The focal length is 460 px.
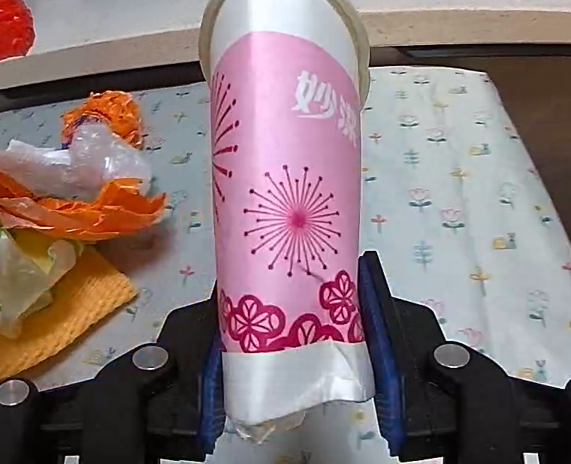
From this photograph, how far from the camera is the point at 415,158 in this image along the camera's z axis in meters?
0.358

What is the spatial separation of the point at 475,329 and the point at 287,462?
12.8 cm

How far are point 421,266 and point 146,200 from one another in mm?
179

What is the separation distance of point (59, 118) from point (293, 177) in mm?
507

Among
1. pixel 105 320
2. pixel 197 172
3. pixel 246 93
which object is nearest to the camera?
pixel 246 93

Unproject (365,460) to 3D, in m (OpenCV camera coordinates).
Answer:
(0.039, 0.117, 0.214)

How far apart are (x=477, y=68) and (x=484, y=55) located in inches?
0.78

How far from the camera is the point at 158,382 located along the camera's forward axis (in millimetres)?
75

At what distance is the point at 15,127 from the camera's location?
50.5 cm

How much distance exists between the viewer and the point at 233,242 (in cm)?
8.4

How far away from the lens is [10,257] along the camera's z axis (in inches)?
8.88

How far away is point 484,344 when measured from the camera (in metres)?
0.244

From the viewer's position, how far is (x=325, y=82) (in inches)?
3.29

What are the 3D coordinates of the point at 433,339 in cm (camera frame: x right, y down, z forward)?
(2.8, 2.1, 8.4)

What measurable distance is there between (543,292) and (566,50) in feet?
1.075

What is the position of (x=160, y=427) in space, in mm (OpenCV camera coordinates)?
(-20, 32, 68)

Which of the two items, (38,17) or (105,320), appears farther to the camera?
(38,17)

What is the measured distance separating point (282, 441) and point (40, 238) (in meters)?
0.185

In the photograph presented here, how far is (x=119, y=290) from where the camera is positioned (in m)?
0.294

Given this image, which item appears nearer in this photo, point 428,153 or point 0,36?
point 0,36

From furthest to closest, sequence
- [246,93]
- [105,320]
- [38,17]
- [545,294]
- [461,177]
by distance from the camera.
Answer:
1. [38,17]
2. [461,177]
3. [105,320]
4. [545,294]
5. [246,93]

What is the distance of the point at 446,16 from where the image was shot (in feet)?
1.353

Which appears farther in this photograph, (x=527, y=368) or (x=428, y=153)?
(x=428, y=153)
